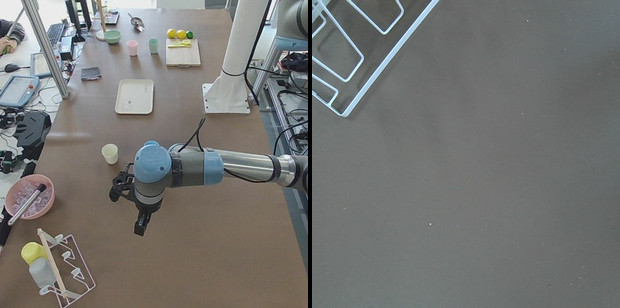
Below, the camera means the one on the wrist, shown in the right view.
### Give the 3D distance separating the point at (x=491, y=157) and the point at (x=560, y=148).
9.8 centimeters

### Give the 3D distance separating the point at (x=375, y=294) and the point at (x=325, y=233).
11.2 centimeters

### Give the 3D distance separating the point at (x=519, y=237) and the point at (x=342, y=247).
25.1 centimeters

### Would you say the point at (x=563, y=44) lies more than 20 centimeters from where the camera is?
yes

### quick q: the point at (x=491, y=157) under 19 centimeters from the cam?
no

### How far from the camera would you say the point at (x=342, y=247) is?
42.6 centimeters

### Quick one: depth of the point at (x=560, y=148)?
41.8 centimeters

